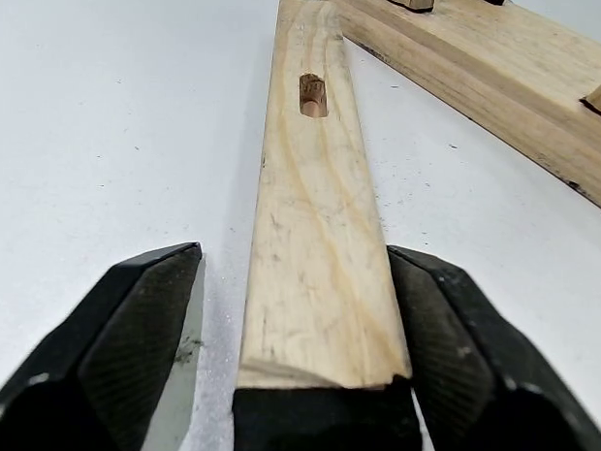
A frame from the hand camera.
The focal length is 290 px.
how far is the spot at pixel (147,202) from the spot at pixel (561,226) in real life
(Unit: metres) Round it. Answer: approx. 0.17 meters
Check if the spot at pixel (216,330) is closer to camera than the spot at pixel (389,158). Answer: yes
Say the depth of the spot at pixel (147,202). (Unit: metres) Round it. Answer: approx. 0.11 meters
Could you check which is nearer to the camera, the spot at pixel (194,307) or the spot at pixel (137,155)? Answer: the spot at pixel (194,307)
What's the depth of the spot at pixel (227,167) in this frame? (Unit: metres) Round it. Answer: approx. 0.12 meters
